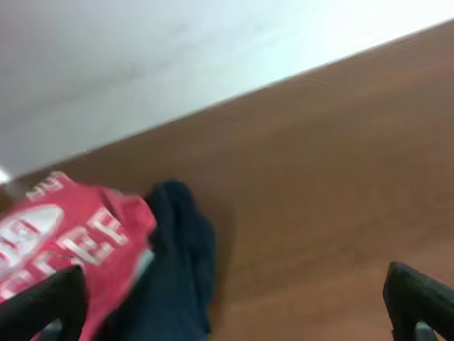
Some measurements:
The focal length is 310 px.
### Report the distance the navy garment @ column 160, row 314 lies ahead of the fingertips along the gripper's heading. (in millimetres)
149 mm forward.

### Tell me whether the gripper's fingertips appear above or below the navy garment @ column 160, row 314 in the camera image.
In the camera image, the gripper's fingertips are above the navy garment @ column 160, row 314.

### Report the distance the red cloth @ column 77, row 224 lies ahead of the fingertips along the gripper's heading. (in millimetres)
223 mm forward.

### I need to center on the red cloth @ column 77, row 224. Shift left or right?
That's left.

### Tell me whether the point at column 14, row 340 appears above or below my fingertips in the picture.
In the picture, the point at column 14, row 340 is below the fingertips.

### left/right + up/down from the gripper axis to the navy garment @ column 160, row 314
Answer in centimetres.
It's 8.1 cm to the left and 20.1 cm down in the gripper's frame.

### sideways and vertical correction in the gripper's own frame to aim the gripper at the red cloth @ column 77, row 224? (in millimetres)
To line the gripper up with the red cloth @ column 77, row 224 in its own frame, it should move 189 mm to the left and 141 mm down.

